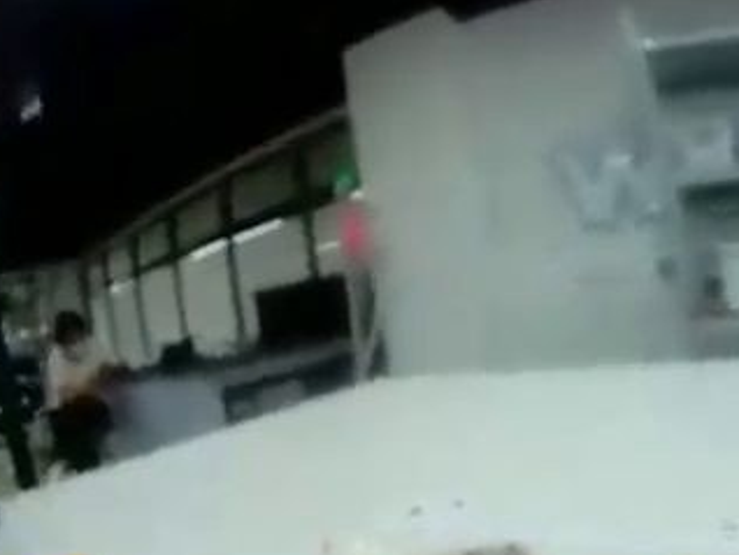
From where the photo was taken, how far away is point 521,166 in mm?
2902

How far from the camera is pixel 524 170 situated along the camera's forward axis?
9.500 ft

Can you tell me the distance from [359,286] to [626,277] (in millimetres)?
1754

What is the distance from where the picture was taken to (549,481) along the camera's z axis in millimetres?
374

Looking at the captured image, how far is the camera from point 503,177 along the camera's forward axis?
2962 millimetres

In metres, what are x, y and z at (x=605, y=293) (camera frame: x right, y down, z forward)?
(1.359, 0.061, 2.629)

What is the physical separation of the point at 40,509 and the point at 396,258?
9.610 ft

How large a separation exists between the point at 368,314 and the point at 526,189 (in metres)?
1.351

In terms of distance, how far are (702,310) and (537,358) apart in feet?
3.473

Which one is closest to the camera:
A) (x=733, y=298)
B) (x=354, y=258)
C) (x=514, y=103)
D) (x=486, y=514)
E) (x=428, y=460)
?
(x=486, y=514)

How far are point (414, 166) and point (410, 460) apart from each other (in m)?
2.878

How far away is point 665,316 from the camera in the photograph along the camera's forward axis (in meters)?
2.406

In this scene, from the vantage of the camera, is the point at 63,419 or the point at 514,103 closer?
the point at 63,419

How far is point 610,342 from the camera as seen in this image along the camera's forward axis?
2.582 m

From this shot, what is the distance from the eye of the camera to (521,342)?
9.425 feet

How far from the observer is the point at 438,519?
0.345 m

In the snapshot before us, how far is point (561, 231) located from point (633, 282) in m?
0.527

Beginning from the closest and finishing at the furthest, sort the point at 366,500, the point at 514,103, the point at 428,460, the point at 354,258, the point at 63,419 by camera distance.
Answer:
the point at 366,500
the point at 428,460
the point at 63,419
the point at 514,103
the point at 354,258

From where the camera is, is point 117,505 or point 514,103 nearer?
point 117,505

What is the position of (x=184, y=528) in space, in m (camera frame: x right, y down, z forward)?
(-0.171, 0.225, 0.387)

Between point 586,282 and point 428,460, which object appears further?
point 586,282

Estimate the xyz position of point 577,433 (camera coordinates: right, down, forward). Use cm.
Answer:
(22.8, 16.4, 48.4)

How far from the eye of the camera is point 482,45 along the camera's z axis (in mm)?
2961
